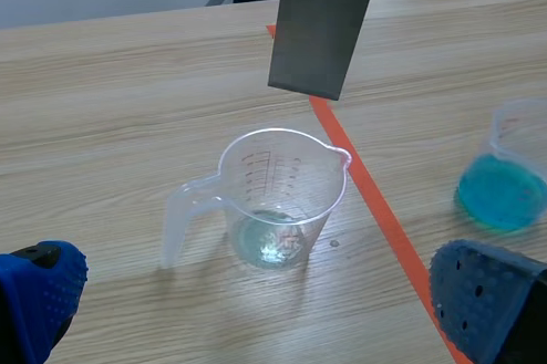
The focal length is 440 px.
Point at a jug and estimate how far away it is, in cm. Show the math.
Location: (278, 184)
Edge pixels: (255, 265), (257, 131)
Apparent size = √((257 - 255)² + (265 - 131)²) = 134 px
Actual size ≈ 11.1 cm
Depth = focal length × actual size / apparent size = 440 × 11.1 / 134 = 36.4 cm
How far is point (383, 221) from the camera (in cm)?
40.6
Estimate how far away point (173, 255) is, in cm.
36.7
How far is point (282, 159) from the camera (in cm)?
36.2
